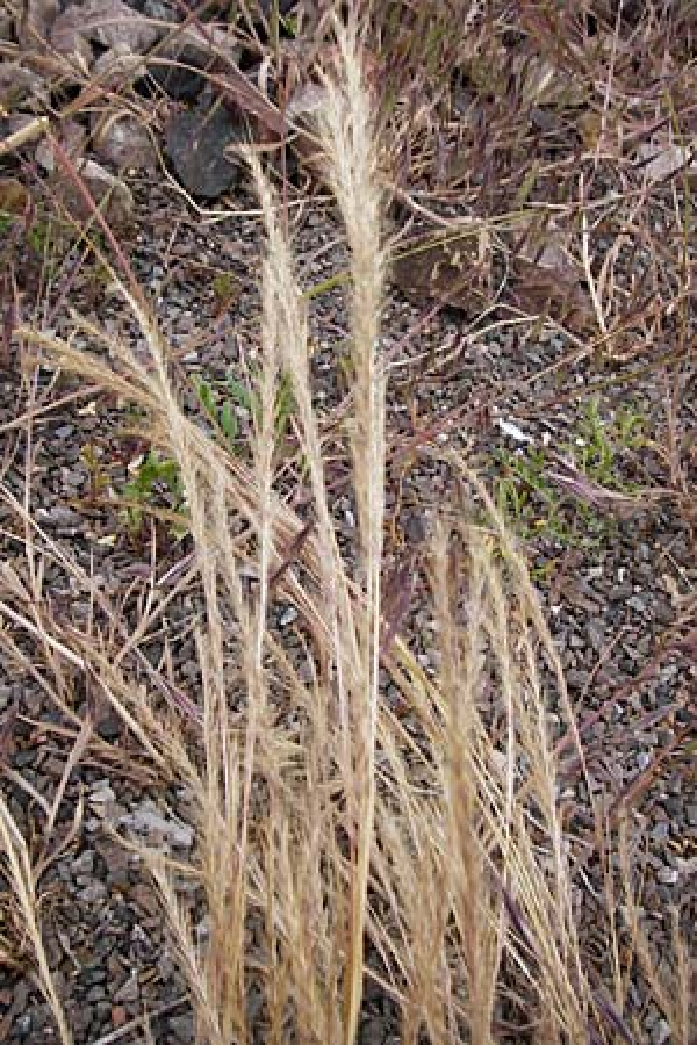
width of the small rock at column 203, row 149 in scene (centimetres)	5.1
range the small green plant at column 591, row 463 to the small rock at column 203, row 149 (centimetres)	28.6
